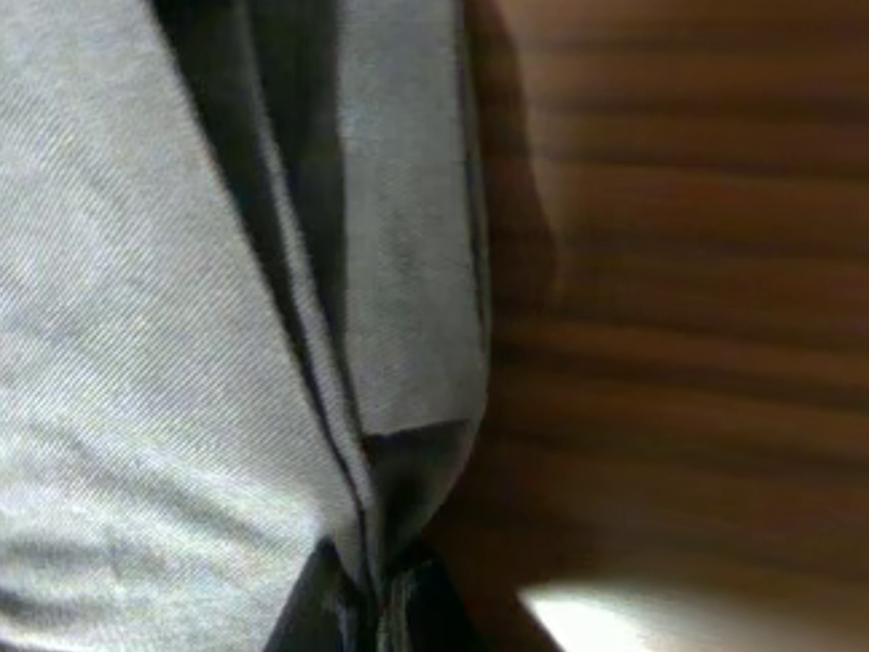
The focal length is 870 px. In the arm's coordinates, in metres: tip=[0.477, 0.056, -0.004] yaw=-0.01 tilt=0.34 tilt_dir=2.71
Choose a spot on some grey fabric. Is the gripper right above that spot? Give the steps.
Grey fabric: at (379, 358)
Where the gripper would land: (384, 586)
Gap right in the image ≈ 0.000 m
Gap up in the image ≈ 0.028 m
Image right, in the arm's axes = (cos(yaw), sin(yaw)) = (cos(-0.01), sin(-0.01)) = (1.000, -0.010)
Image up, in the arm's axes = (-sin(yaw), cos(yaw)) = (0.010, 1.000)
Move = gap right × image right + gap up × image up = 0.000 × (1.000, -0.010) + 0.028 × (0.010, 1.000) = (0.000, 0.028) m
Target = tip + move = (0.477, 0.056) + (0.000, 0.028) = (0.477, 0.084) m
Distance to move = √(0.000² + 0.028²) = 0.028 m
Lined up (within 0.02 m)? 0.028 ≥ 0.02, so no
